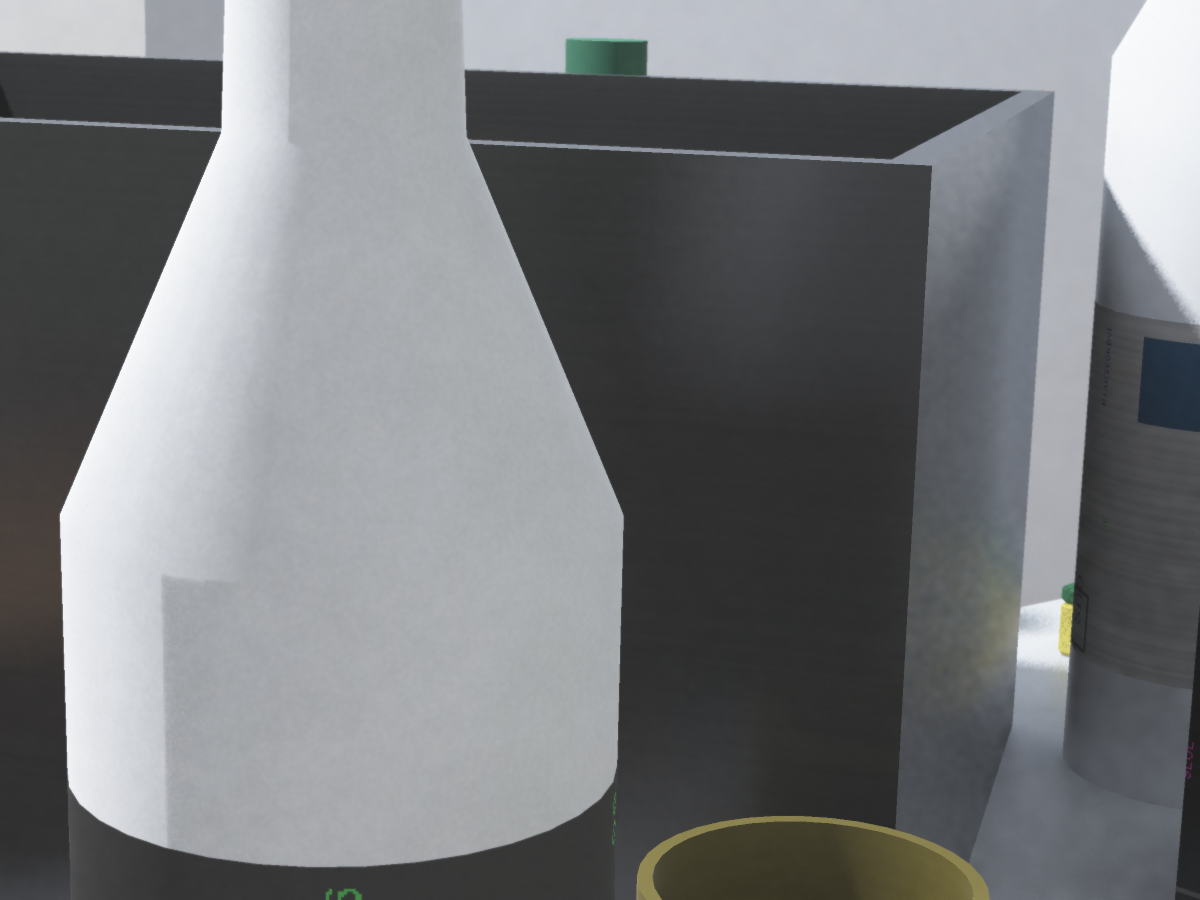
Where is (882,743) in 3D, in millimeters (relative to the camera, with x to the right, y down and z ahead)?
(61, 63, 478)

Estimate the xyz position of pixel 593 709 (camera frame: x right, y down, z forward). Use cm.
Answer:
(-0.1, 3.4, 29.3)

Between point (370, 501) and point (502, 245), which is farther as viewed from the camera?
point (502, 245)

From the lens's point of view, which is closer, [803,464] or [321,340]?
[321,340]

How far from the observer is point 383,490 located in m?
0.270

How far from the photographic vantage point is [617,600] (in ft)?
0.982

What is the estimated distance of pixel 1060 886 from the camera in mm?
644

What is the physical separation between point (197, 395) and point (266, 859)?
58 millimetres

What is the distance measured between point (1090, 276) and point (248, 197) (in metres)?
3.044

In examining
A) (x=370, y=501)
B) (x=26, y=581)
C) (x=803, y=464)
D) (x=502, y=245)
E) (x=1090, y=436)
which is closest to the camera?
(x=370, y=501)

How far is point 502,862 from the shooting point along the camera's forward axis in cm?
28.3

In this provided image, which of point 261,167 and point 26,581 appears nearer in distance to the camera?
point 261,167

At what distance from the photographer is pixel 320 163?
276 mm

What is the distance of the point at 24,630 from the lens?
532mm

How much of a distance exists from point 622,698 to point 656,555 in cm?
3.4

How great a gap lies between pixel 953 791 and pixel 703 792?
12.9 cm

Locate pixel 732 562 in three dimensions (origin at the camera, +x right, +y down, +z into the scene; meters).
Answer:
(0.029, 0.024, 0.480)

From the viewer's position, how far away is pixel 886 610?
0.472m

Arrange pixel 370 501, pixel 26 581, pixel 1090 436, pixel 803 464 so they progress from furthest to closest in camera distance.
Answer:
pixel 1090 436
pixel 26 581
pixel 803 464
pixel 370 501

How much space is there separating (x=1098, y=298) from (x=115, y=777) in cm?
49.0

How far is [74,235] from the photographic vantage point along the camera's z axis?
50.7 cm

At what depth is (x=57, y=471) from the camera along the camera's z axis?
521mm

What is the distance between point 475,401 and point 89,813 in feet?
0.246
